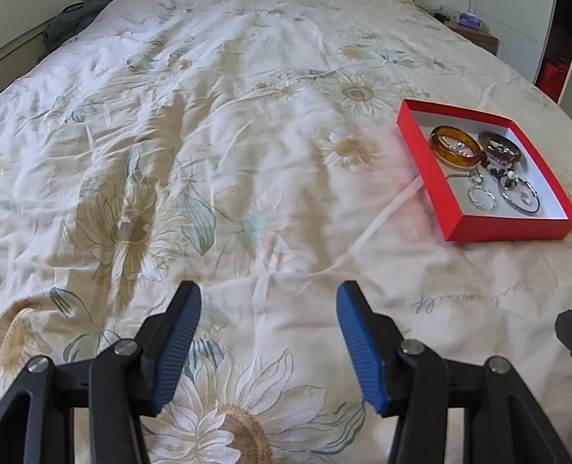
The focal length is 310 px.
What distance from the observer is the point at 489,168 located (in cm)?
34.8

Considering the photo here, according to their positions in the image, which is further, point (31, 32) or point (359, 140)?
point (31, 32)

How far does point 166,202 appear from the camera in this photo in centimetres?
31.4

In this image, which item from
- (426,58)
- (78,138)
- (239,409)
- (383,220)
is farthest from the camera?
(426,58)

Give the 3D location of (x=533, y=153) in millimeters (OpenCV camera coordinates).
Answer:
(358, -102, 333)

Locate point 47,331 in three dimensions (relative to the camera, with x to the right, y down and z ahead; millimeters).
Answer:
(-185, 83, 183)

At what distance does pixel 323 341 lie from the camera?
8.19 inches

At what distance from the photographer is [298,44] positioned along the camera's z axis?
60.7 centimetres

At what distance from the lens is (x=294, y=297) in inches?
9.30

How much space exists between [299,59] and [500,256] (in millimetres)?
499

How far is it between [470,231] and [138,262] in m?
0.313

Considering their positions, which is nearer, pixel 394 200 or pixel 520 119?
pixel 394 200

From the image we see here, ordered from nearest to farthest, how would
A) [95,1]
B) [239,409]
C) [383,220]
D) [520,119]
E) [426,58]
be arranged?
[239,409], [383,220], [520,119], [426,58], [95,1]

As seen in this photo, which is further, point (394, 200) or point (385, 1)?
point (385, 1)

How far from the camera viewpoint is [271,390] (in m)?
0.181

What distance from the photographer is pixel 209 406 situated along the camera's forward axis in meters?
0.185

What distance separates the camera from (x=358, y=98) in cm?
44.4

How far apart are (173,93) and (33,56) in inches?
67.41

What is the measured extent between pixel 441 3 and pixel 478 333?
223.3cm

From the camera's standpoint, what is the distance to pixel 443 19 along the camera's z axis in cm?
138.4

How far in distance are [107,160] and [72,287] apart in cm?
17.6

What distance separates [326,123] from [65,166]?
351 mm

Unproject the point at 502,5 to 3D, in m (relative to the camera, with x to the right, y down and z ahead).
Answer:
(1.352, -1.312, 1.161)
